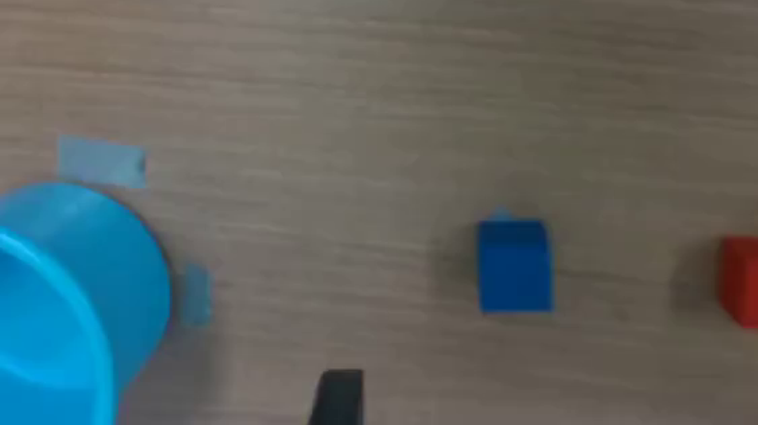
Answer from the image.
Along the camera's viewing axis, the light blue bin is 25 cm out.
A string stretched from the light blue bin at <85, 280> to the blue cube at <516, 264> would measure 14 cm.
